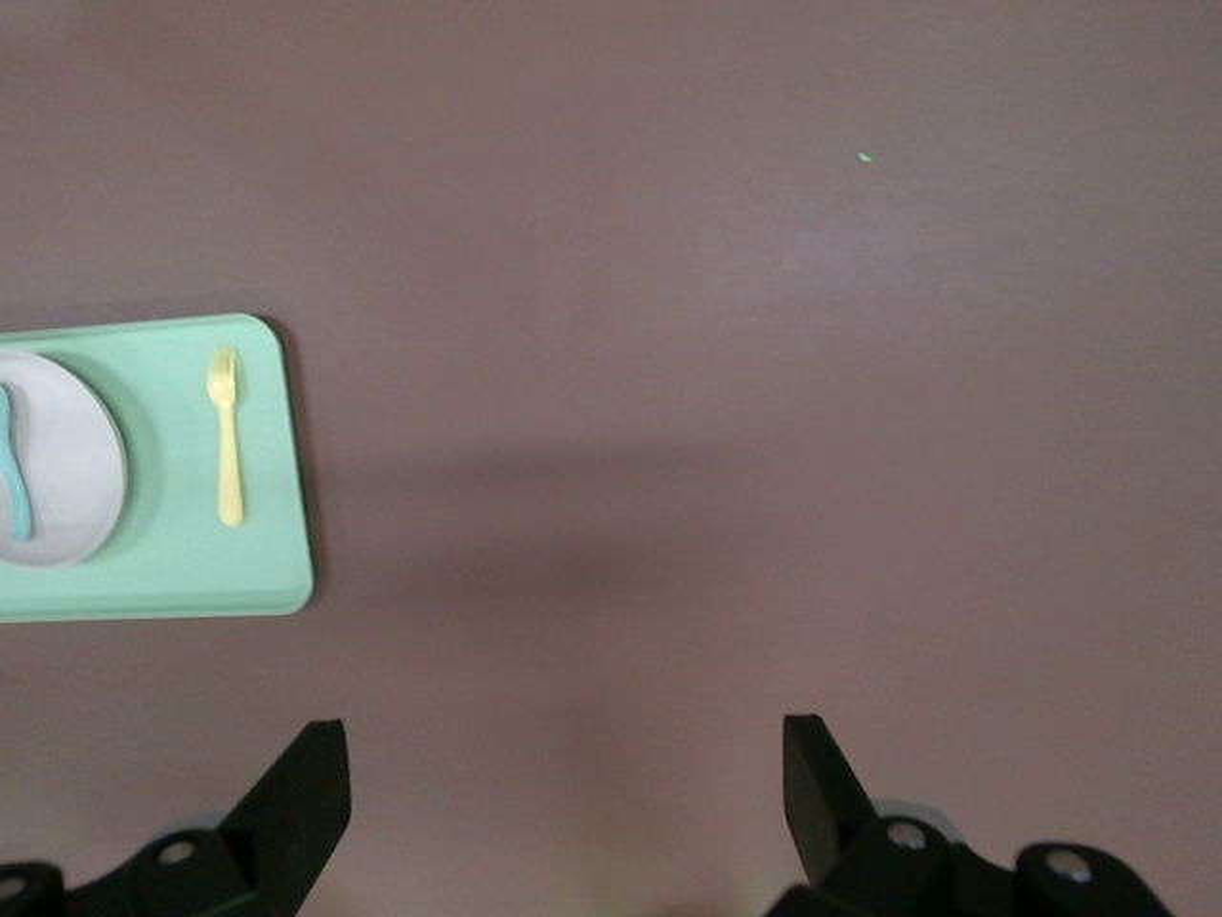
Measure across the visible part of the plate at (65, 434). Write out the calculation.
True size ≈ 18.4 cm
Opposite edges: (63, 367), (63, 566)
Size in pixels = 566 − 367 = 199 px
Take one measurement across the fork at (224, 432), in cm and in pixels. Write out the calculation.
True size ≈ 15.5 cm
Opposite edges: (220, 348), (229, 524)
Size in pixels = √((229 − 220)² + (524 − 348)²) = 176 px
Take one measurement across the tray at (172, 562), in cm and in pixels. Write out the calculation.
True size ≈ 27.0 cm
Opposite edges: (148, 324), (157, 616)
Size in pixels = √((157 − 148)² + (616 − 324)²) = 292 px
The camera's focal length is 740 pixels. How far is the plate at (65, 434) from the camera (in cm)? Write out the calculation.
Depth = focal length × true size / size in pixels = 740 × 18.4 / 199 = 68.4 cm
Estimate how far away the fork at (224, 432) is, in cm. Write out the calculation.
Depth = focal length × true size / size in pixels = 740 × 15.5 / 176 = 65.2 cm
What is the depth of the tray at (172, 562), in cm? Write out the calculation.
Depth = focal length × true size / size in pixels = 740 × 27.0 / 292 = 68.4 cm
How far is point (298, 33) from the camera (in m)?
0.582
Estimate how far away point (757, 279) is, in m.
0.568
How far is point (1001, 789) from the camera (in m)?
0.613
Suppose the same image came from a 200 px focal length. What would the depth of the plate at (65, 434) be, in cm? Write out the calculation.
Depth = focal length × true size / size in pixels = 200 × 18.4 / 199 = 18.5 cm
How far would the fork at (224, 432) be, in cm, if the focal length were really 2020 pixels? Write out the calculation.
Depth = focal length × true size / size in pixels = 2020 × 15.5 / 176 = 177.9 cm
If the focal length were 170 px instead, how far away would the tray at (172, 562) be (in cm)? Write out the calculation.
Depth = focal length × true size / size in pixels = 170 × 27.0 / 292 = 15.7 cm
